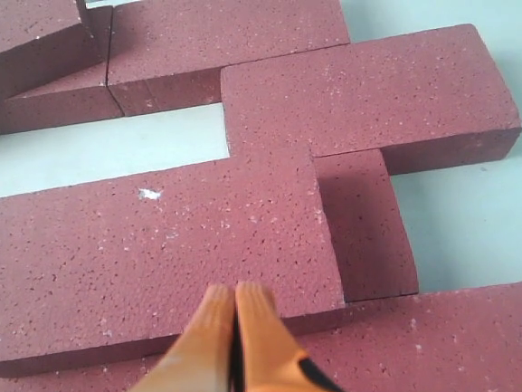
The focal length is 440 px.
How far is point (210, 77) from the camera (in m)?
0.439
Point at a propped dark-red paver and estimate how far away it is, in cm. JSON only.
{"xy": [372, 249], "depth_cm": 32.1}
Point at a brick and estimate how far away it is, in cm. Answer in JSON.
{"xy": [424, 97], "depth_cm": 37.7}
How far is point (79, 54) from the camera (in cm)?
43.8
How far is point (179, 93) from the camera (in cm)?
45.6
